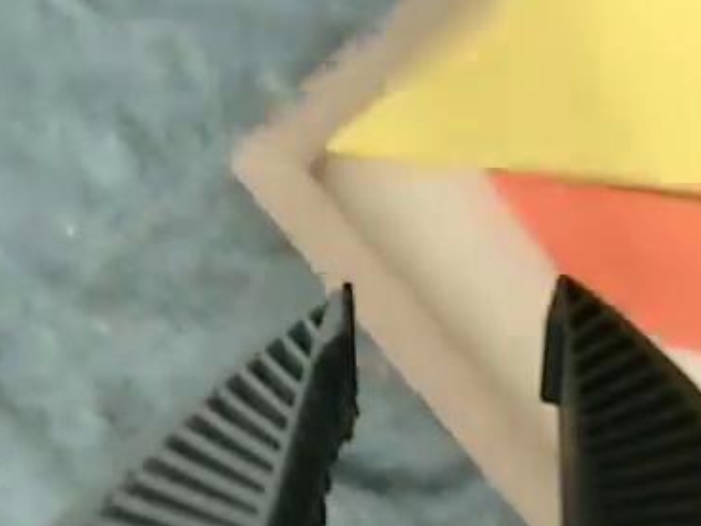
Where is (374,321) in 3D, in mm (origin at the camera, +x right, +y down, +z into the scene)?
(4, 10, 149)

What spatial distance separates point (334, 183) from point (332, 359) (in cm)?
4.3

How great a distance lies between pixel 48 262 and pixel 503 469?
0.087 metres

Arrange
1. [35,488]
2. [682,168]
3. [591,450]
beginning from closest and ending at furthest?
[591,450]
[682,168]
[35,488]

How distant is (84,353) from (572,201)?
3.52 inches

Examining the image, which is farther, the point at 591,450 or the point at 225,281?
the point at 225,281

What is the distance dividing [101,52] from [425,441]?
8.8cm

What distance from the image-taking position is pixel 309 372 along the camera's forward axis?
107 millimetres

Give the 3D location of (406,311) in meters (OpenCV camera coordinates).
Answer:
(0.010, 0.008, 0.148)

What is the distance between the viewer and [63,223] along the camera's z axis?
157mm

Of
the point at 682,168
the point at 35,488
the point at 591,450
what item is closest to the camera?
the point at 591,450

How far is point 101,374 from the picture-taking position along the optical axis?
0.160m

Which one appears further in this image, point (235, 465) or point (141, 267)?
point (141, 267)

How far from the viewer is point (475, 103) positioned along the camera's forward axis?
0.141 metres

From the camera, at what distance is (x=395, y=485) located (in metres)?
0.156

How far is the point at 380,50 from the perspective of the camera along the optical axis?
0.468 feet

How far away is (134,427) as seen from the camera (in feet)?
0.525

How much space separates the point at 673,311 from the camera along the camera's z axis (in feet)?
0.474

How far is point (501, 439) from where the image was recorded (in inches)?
5.86

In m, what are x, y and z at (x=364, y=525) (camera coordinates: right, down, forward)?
(0.003, 0.046, 0.157)

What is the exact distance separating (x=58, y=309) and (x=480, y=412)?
0.076m

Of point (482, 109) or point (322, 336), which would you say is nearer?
point (322, 336)

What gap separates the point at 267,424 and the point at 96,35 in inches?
3.37
